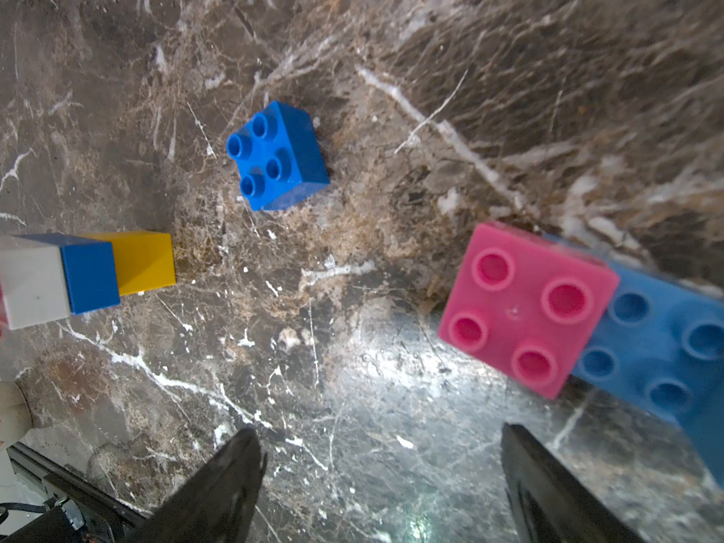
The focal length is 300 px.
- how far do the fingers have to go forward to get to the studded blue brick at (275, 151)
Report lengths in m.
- 0.066 metres.
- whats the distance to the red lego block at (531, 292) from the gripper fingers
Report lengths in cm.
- 6.2 centimetres.
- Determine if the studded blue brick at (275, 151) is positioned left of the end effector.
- Yes.
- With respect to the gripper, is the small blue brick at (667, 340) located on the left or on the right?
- Right.
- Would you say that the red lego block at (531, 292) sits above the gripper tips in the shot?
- Yes.
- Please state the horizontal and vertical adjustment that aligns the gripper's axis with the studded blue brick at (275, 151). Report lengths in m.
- 0.044 metres to the left, 0.073 metres up.
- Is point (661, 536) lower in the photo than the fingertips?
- Yes.
